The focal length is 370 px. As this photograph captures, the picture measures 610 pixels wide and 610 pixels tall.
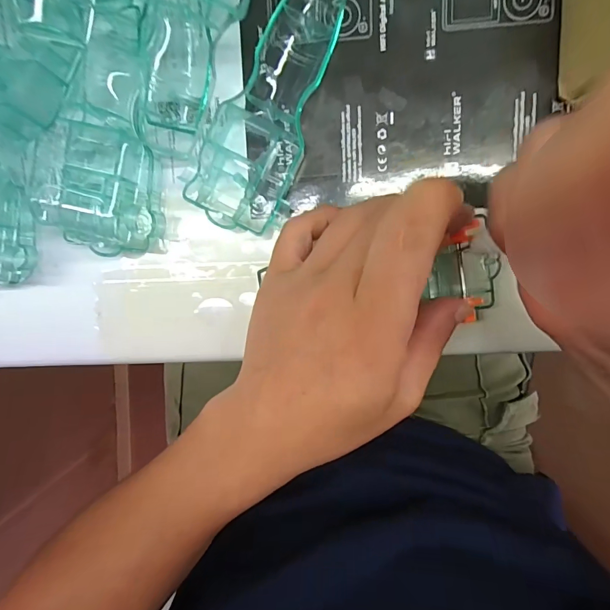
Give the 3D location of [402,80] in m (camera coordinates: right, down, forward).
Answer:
(0.052, -0.120, 0.201)

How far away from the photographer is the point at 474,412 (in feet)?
1.051

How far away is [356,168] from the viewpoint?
8.15 inches

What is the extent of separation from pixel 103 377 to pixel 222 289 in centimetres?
46.4

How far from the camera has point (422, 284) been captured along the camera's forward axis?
0.137 meters

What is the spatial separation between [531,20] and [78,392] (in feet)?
2.038

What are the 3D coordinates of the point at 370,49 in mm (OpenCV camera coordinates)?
(34, -137, 200)

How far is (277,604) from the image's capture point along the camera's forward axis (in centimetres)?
19.3

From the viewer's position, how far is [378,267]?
137mm

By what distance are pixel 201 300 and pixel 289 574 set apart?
16.5 centimetres

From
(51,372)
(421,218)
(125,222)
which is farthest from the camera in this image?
(51,372)

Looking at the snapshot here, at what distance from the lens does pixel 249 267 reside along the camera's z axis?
218 mm

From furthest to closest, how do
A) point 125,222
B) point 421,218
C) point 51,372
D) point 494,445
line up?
point 51,372
point 494,445
point 125,222
point 421,218

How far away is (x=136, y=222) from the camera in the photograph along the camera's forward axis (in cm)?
19.5

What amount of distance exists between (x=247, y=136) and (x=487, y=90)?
130 millimetres

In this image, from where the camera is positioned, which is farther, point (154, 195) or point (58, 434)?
point (58, 434)

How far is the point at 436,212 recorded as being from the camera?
0.133 metres

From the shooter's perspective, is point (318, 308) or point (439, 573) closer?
point (318, 308)

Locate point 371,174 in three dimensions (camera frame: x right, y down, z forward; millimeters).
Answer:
(37, -73, 207)

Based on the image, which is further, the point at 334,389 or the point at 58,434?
the point at 58,434

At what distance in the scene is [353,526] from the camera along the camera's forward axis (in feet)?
0.771

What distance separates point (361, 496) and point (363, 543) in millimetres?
29
